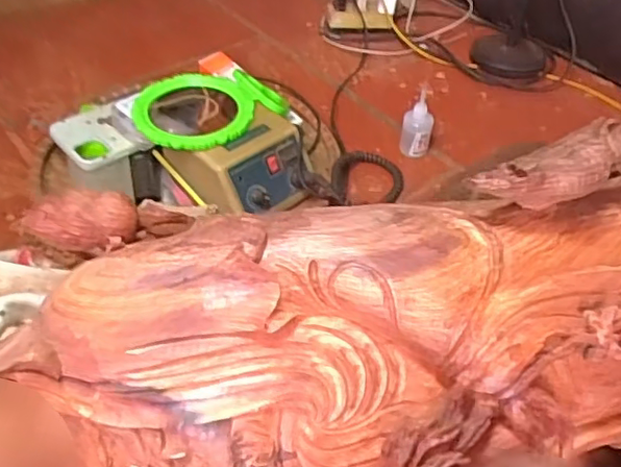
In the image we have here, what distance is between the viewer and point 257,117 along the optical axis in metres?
0.679

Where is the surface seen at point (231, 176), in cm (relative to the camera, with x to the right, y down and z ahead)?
(-8.0, -5.8, 63.6)

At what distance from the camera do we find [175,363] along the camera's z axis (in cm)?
23.1

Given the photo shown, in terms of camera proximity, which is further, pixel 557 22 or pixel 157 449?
pixel 557 22

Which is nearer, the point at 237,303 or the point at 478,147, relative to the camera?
the point at 237,303

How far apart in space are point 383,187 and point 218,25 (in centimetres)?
43.1

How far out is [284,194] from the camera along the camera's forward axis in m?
0.672

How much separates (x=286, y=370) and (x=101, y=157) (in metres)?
0.494

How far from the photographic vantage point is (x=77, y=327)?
0.228 metres

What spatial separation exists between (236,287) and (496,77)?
0.762 m

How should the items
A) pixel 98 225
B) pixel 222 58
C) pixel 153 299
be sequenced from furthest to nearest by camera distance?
1. pixel 222 58
2. pixel 98 225
3. pixel 153 299

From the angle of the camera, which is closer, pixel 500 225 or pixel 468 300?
pixel 468 300

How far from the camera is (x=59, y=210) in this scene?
264 millimetres

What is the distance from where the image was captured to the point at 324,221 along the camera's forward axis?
0.247m

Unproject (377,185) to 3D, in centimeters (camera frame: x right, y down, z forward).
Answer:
(7.8, -5.6, 72.8)

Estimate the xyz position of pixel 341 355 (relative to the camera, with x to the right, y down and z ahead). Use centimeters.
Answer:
(1.2, 4.7, 24.2)

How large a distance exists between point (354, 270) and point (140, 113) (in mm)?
482

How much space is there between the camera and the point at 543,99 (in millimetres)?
868

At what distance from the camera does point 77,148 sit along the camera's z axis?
66.4 centimetres

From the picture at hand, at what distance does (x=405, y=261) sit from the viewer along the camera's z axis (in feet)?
0.779

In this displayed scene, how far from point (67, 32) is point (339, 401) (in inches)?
34.08

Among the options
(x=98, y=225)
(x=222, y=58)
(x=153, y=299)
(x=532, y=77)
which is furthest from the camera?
(x=532, y=77)

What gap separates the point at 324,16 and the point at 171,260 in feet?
2.765
